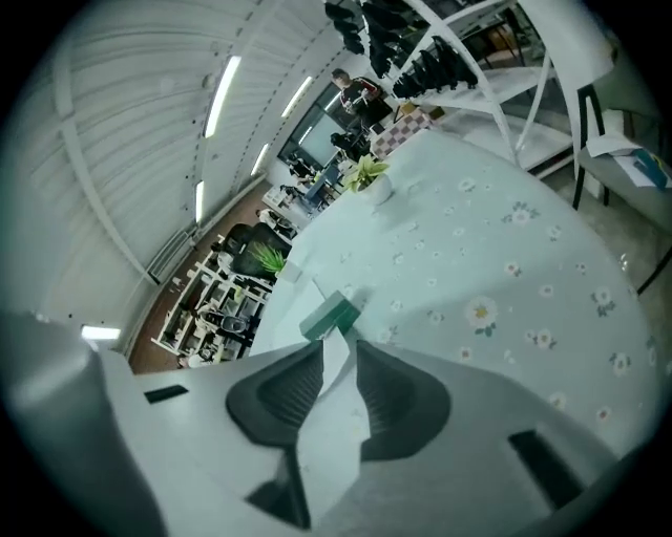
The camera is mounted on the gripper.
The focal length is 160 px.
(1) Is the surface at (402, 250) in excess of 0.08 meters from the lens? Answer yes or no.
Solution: Yes.
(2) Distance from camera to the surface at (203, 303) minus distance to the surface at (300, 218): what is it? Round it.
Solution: -2.9 meters.
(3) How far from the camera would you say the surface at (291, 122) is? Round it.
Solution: 4.3 meters.
